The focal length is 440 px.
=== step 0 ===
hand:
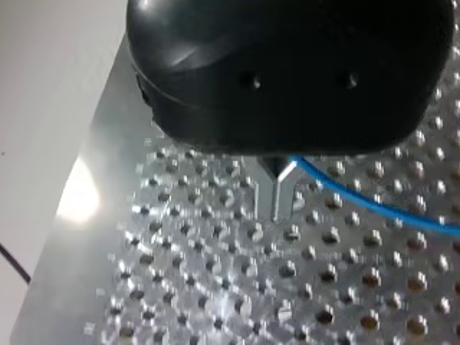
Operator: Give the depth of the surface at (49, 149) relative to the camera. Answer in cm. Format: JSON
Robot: {"estimate_cm": 132.8}
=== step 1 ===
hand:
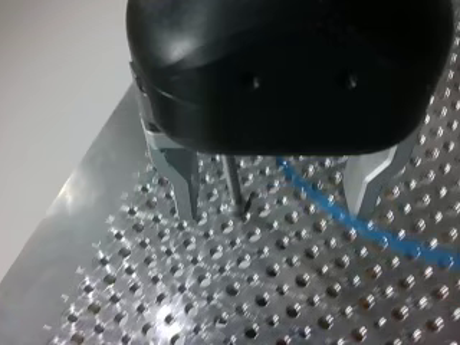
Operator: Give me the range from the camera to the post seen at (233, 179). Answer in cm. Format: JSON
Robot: {"estimate_cm": 29.9}
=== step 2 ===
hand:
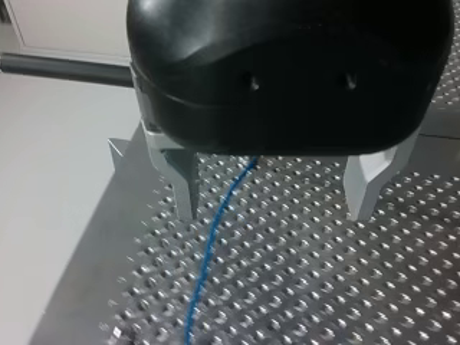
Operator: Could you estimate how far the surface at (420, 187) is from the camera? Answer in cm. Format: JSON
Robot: {"estimate_cm": 43.4}
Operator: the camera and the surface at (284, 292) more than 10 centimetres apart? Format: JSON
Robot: {"estimate": true}
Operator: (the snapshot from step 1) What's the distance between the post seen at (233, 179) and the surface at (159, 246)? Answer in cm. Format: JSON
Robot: {"estimate_cm": 6.8}
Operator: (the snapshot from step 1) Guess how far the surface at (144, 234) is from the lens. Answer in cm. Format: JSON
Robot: {"estimate_cm": 30.5}
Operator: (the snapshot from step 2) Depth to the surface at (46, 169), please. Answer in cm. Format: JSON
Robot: {"estimate_cm": 146.3}
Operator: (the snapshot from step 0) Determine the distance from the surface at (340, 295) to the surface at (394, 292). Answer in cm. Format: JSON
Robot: {"estimate_cm": 2.5}
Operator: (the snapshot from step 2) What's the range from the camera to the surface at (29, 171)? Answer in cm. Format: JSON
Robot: {"estimate_cm": 145.6}
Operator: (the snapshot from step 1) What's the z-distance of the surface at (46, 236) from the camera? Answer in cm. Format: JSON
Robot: {"estimate_cm": 31.3}
